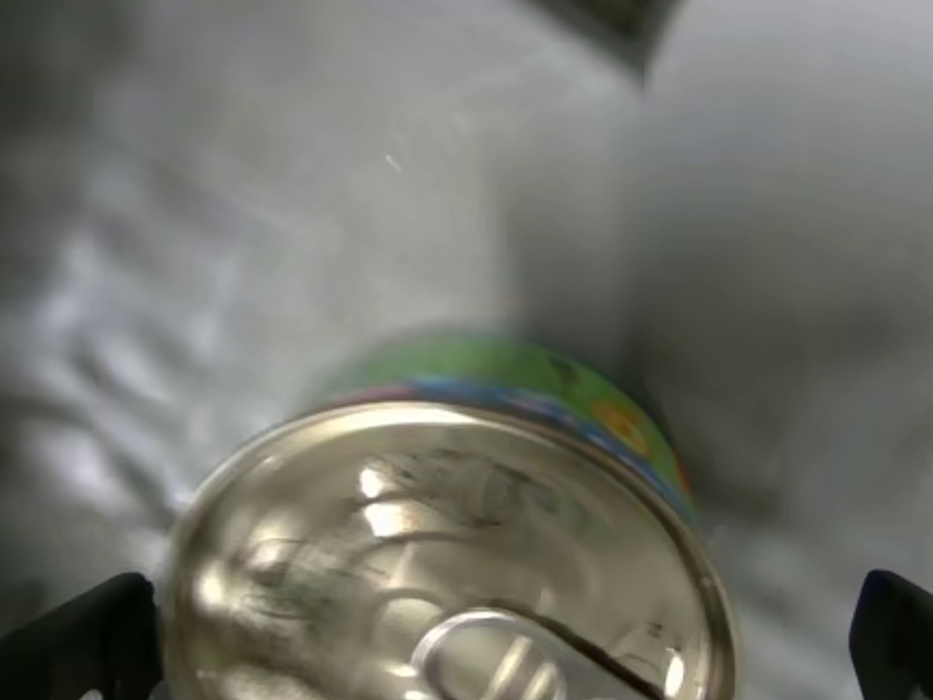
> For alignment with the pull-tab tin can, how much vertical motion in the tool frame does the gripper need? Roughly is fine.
13 mm up
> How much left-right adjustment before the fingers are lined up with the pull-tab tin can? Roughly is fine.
7 mm to the left
